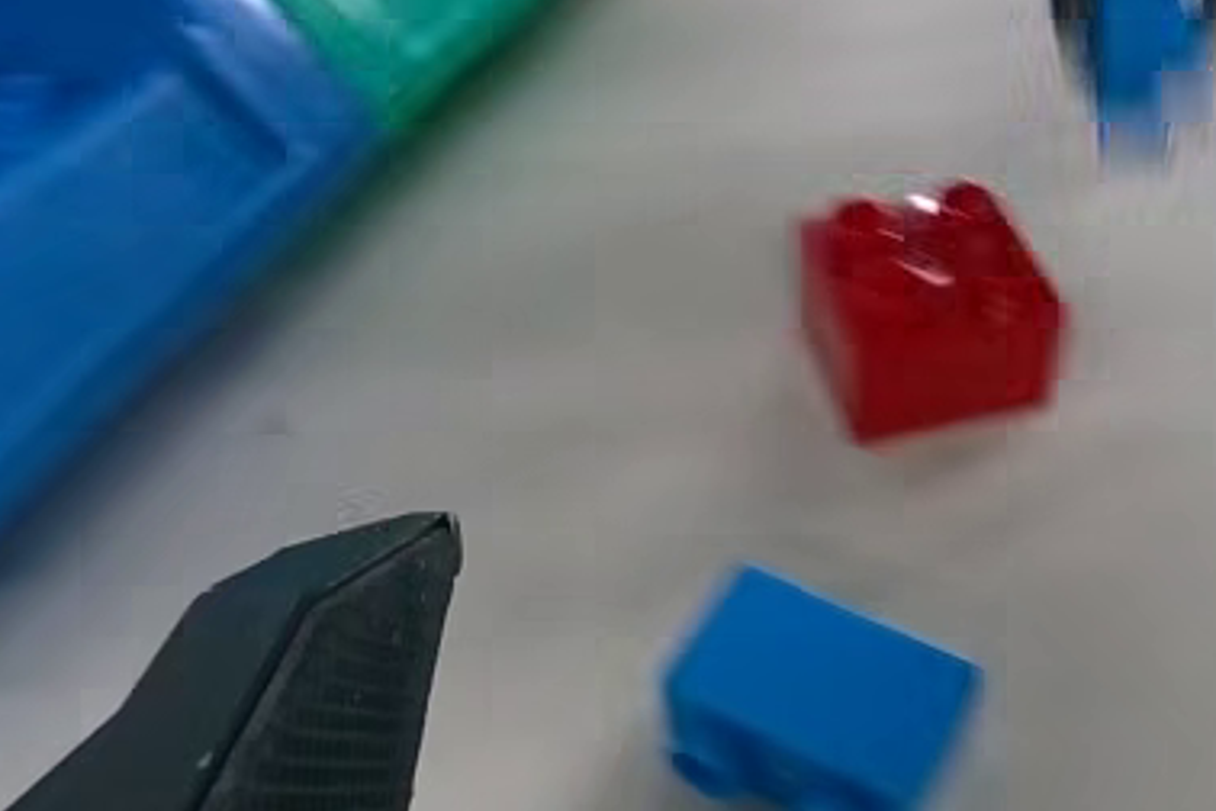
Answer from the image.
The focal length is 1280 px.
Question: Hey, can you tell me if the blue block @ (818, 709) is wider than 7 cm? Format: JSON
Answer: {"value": false}

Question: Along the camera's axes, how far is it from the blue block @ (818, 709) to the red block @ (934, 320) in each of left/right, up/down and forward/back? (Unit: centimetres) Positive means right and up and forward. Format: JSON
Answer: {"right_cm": 1.7, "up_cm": 4.8, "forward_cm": 3.9}

